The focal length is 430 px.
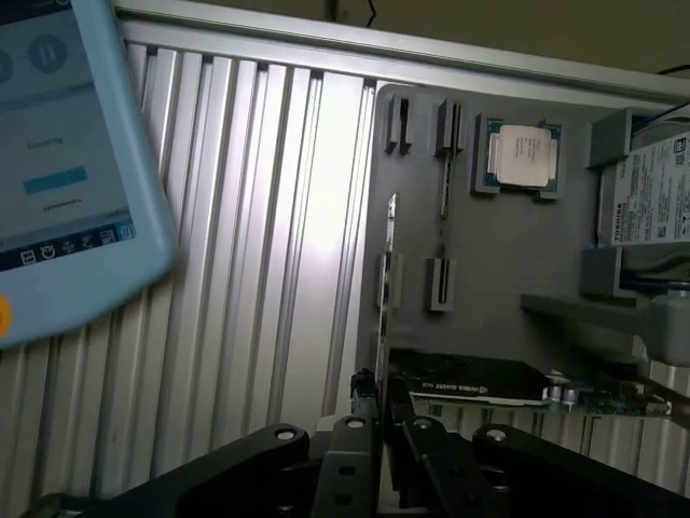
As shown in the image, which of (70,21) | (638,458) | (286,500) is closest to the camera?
(286,500)

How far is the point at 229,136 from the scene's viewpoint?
1.001ft

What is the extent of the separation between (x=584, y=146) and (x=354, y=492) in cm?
32.2

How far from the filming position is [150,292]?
0.30 m

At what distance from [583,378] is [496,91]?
223 millimetres

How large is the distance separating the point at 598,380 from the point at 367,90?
0.26 m

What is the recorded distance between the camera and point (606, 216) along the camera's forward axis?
0.969 ft

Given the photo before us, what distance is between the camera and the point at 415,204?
307 mm

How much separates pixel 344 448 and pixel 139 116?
0.836 feet

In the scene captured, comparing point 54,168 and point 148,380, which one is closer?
point 54,168

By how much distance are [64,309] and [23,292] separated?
2.7 cm

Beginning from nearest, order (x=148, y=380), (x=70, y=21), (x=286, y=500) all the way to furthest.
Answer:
(x=286, y=500) → (x=70, y=21) → (x=148, y=380)

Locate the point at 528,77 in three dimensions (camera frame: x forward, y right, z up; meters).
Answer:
(0.321, 0.141, 0.142)

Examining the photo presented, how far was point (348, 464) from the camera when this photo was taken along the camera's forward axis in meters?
0.09

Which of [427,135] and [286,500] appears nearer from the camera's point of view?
[286,500]

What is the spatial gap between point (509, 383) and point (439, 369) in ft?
0.13

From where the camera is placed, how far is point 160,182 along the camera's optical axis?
0.27 metres

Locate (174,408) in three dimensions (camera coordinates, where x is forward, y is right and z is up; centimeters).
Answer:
(30.3, -12.2, -10.4)

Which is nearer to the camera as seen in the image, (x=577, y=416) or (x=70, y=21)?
(x=70, y=21)

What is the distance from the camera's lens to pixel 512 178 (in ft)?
0.97

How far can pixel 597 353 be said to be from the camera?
301mm

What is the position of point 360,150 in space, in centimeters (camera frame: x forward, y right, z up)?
(31.2, 1.2, 8.3)

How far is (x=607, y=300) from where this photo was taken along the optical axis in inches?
12.12
